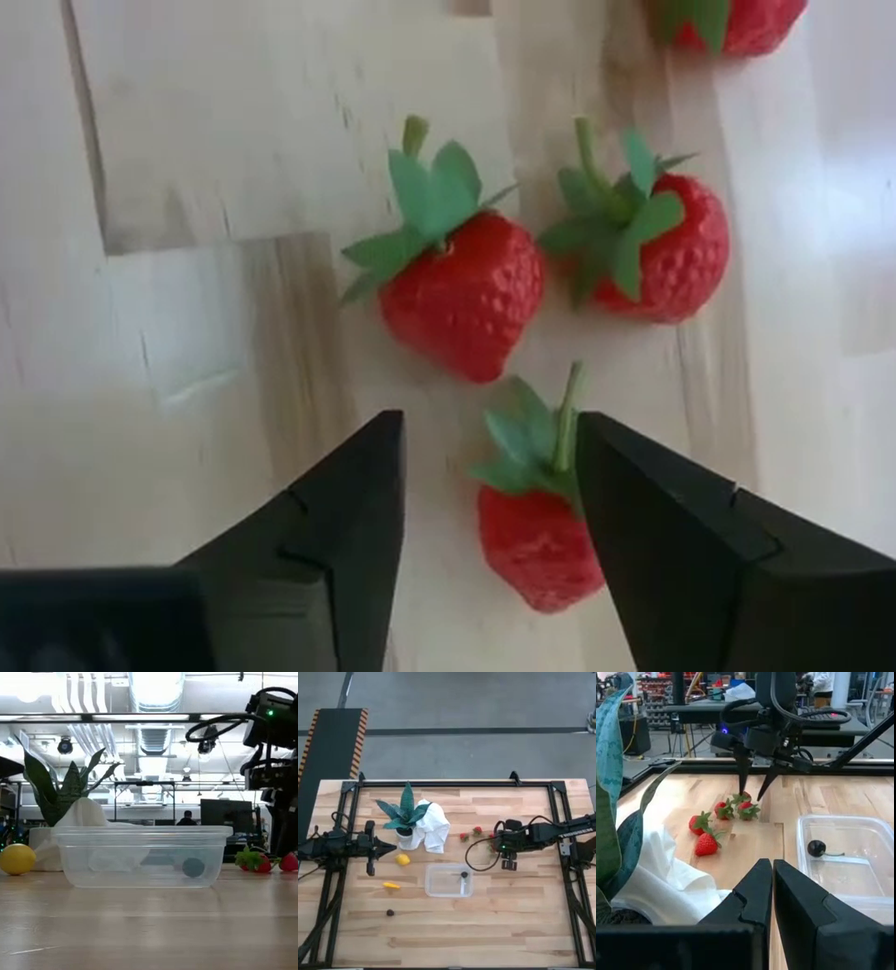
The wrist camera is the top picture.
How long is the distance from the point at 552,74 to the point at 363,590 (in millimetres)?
120

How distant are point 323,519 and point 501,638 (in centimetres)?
10.1

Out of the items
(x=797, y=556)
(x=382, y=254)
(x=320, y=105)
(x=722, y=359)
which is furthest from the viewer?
(x=722, y=359)

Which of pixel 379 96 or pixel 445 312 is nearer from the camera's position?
pixel 445 312

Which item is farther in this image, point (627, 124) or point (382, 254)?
point (627, 124)

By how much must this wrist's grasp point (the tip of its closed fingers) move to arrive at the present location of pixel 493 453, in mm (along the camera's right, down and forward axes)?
(0, 8, 31)

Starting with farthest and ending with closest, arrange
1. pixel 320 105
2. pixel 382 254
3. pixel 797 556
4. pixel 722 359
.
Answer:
pixel 722 359, pixel 320 105, pixel 382 254, pixel 797 556

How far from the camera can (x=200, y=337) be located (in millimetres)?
123

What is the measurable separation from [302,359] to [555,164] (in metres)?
0.07

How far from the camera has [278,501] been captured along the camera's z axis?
0.07 metres

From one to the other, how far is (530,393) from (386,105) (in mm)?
72

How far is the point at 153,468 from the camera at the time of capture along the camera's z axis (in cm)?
12.3

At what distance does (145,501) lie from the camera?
0.12 metres

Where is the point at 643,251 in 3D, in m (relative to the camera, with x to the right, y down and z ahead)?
(0.038, -0.017, 0.119)

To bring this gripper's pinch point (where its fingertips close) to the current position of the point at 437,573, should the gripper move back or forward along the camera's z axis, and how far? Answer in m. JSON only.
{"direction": "forward", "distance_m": 0.032}

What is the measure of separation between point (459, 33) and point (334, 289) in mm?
65

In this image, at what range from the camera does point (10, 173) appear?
0.11 metres

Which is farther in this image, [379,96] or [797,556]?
[379,96]

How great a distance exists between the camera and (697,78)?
14.9 cm

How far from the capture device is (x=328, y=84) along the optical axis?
12.9cm

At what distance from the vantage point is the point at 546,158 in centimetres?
14.2

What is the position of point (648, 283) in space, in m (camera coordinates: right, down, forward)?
(0.040, -0.011, 0.121)

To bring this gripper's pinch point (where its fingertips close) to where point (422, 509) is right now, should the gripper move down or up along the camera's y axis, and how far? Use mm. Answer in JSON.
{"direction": "down", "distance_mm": 21}

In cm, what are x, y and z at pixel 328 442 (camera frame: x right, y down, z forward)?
(-2.6, 2.3, 13.1)

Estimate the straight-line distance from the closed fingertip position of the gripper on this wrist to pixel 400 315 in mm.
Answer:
30

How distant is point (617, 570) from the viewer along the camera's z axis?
0.295 ft

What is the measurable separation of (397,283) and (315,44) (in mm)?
59
